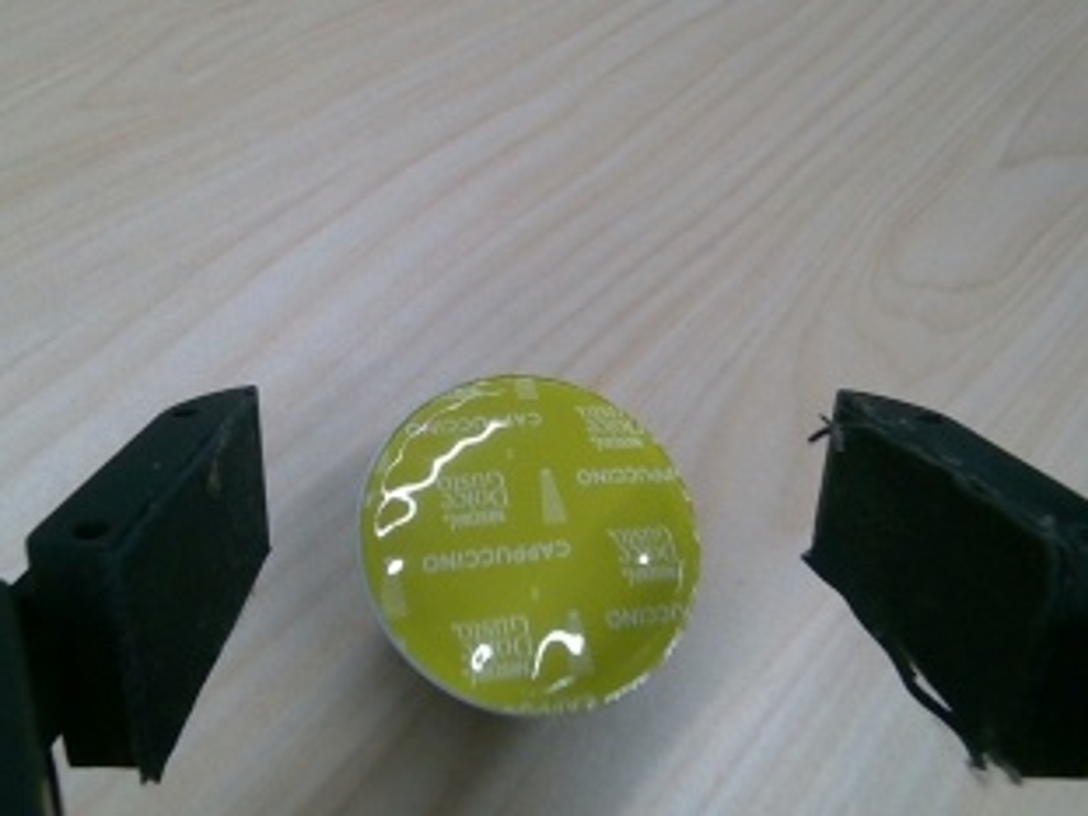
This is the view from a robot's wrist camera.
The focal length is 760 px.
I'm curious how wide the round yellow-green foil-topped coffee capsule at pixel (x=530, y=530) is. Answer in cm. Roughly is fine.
5 centimetres
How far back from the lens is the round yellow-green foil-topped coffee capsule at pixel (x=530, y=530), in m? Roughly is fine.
0.11 metres
